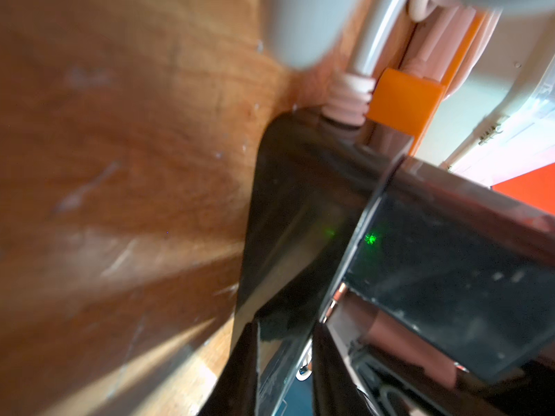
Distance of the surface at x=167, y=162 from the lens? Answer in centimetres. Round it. 4 centimetres
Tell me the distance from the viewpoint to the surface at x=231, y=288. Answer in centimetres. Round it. 9 centimetres
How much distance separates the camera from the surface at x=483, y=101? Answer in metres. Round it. 0.31 metres
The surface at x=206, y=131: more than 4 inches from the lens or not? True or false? False
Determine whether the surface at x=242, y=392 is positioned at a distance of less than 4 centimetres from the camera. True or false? False
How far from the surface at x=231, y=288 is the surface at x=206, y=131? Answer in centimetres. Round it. 6 centimetres
